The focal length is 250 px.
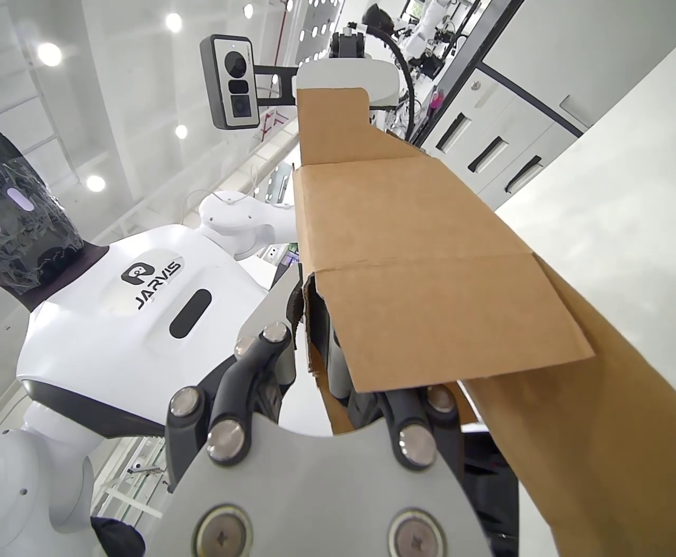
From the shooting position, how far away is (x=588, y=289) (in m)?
0.321

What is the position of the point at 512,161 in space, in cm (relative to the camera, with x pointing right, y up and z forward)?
(57.8, 34.3, 74.1)

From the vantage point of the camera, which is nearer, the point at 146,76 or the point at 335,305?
the point at 335,305

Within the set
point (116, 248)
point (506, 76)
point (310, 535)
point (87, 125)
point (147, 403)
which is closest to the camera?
point (310, 535)

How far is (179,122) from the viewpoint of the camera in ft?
14.209

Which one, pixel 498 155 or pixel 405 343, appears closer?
pixel 405 343

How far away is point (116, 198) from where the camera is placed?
386.1cm

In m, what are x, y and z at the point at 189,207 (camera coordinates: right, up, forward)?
(-2.836, 1.355, 5.296)

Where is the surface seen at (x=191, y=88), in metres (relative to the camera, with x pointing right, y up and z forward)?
(-2.302, 3.204, 4.280)

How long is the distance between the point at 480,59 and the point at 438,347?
838 mm

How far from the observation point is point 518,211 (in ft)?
1.710

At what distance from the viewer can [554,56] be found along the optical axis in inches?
20.80

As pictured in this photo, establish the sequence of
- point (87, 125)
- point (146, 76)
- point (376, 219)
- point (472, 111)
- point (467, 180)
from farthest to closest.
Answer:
point (146, 76) > point (87, 125) > point (467, 180) > point (472, 111) > point (376, 219)

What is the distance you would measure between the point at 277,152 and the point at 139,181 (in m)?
3.027

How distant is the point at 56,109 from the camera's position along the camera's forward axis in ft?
8.712

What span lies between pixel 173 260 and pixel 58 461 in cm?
25.2

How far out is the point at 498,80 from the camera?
0.606 meters

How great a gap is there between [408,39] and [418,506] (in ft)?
6.789

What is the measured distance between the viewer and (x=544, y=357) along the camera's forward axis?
0.073 meters

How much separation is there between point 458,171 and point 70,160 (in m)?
4.397

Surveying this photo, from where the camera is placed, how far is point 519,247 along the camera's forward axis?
9.6cm

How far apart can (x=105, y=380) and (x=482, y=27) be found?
112.9 centimetres

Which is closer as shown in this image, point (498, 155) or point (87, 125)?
point (498, 155)
